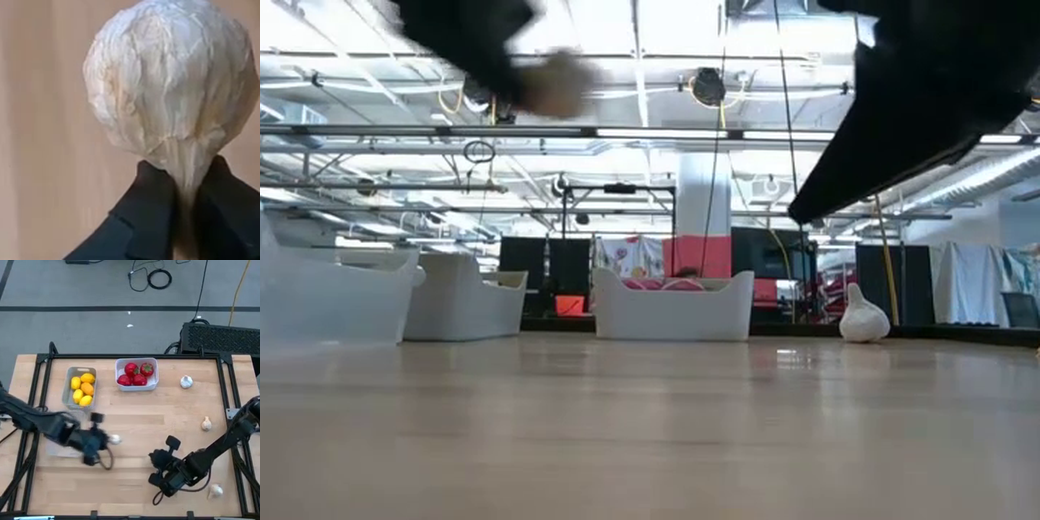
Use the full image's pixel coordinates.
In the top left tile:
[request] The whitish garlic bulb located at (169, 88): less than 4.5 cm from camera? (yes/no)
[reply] no
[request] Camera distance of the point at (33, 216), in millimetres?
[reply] Roughly 294 mm from the viewpoint.
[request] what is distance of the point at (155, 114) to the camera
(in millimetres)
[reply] Around 94 mm.
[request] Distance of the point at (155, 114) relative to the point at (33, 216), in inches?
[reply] I get 8.7 in.
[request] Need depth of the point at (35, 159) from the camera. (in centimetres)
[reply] Around 30.2 cm.
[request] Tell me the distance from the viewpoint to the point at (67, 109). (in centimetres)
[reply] Maybe 30.1 cm.
